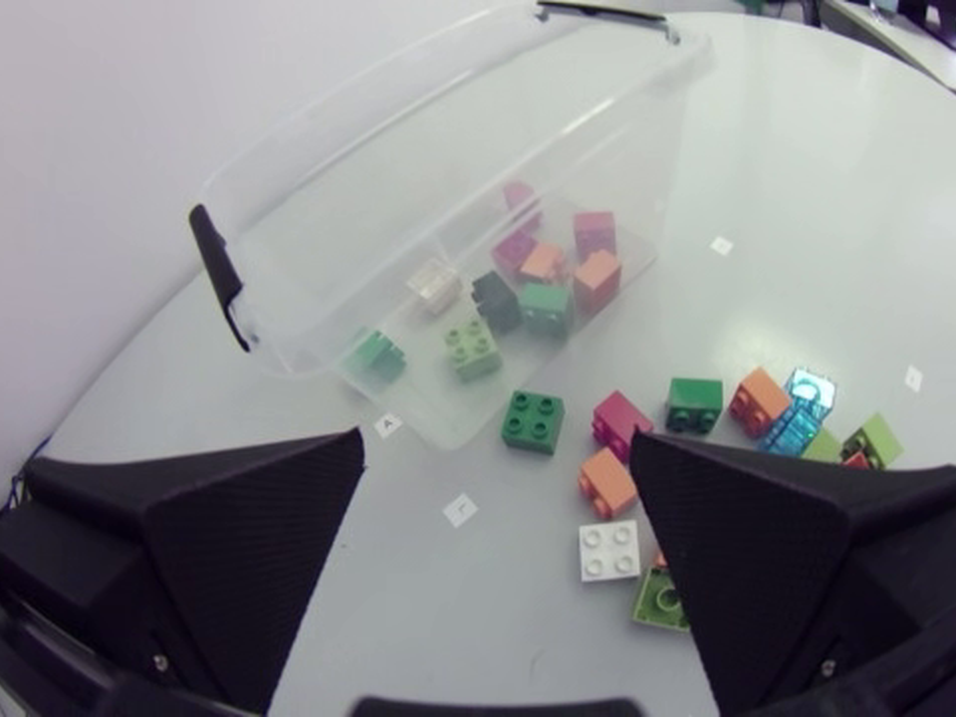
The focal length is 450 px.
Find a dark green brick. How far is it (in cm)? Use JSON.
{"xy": [530, 417], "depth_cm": 27.1}
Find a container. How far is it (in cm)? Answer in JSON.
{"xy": [335, 148], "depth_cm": 27.5}
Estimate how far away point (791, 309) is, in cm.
28.6
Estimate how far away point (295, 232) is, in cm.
28.3
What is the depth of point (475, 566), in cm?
24.1
